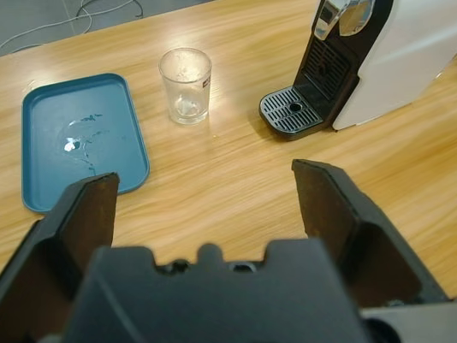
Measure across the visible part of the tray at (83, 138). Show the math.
Real span ≈ 17.2 cm
Opposite edges: (22, 155), (138, 125)
Span in the image = √((138 − 22)² + (155 − 125)²) = 120 px
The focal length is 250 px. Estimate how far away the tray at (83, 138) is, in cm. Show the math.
Distance = focal length × real span ÷ span in the image = 250 × 17.2 ÷ 120 = 35.8 cm
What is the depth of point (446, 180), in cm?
36.0
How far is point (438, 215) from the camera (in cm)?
33.6
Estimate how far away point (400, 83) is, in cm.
34.6
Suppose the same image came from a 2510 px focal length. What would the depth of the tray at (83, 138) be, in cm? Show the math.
Distance = focal length × real span ÷ span in the image = 2510 × 17.2 ÷ 120 = 359.8 cm
